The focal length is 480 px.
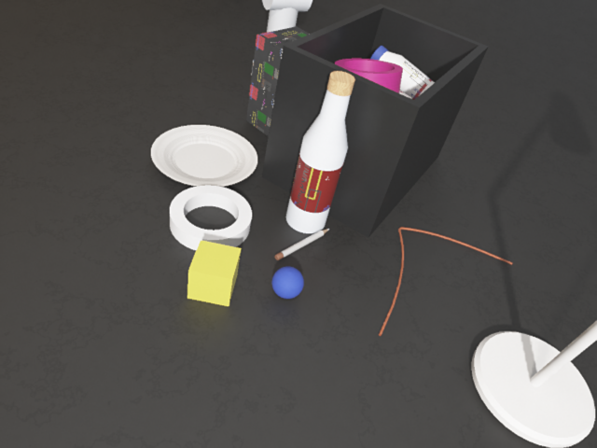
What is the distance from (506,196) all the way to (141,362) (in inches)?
26.69

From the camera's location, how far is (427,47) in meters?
0.818

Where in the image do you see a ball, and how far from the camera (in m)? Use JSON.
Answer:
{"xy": [287, 282], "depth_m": 0.582}

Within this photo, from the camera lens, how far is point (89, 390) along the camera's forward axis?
1.573 ft

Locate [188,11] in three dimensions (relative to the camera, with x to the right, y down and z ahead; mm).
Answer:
(-278, -539, 1223)

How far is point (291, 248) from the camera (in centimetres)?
66.3

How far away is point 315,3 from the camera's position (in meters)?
1.445

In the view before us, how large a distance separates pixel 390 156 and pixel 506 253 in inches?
10.83

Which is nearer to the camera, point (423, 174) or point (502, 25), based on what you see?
point (423, 174)

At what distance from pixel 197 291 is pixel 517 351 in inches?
15.60

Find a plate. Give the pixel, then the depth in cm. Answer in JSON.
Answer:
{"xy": [204, 156], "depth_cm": 78.7}

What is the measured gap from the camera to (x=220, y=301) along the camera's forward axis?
57.9 cm

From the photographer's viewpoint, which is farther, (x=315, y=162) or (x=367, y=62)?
(x=367, y=62)

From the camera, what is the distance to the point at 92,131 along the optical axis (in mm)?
789

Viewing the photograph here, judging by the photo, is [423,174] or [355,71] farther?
[423,174]

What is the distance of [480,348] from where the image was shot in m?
0.586

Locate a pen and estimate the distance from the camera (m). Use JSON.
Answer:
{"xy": [300, 245], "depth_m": 0.673}

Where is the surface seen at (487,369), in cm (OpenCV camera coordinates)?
(22.1, 17.0, 56.4)

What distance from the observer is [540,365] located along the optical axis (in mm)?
582

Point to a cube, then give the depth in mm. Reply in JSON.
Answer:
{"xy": [213, 273], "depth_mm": 552}

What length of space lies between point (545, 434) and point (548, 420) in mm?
19
